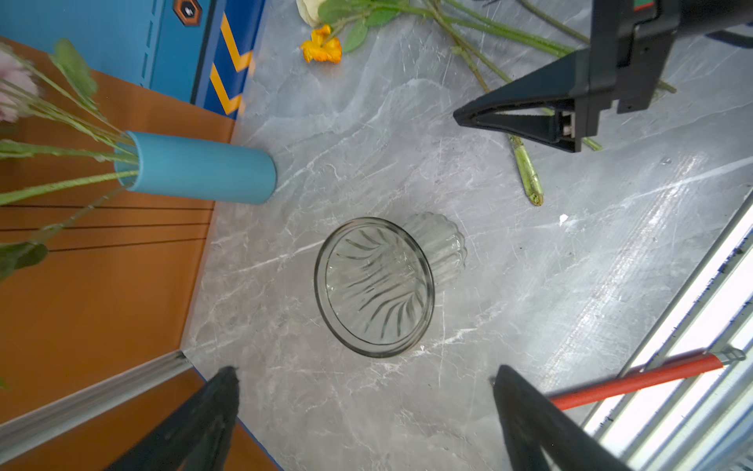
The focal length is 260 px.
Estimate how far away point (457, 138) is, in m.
0.36
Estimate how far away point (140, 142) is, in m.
0.33
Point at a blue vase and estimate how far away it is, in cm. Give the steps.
Position in the image: (184, 167)
Edge pixels: (139, 162), (276, 178)
Size in pixels = √((276 - 139)² + (178 - 162)²) = 138 px
Physical size ≈ 20.4 cm
Distance from the camera = focal length × physical size / size in pixels = 260 × 20.4 / 138 = 38.4 cm
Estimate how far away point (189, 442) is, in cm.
6.5
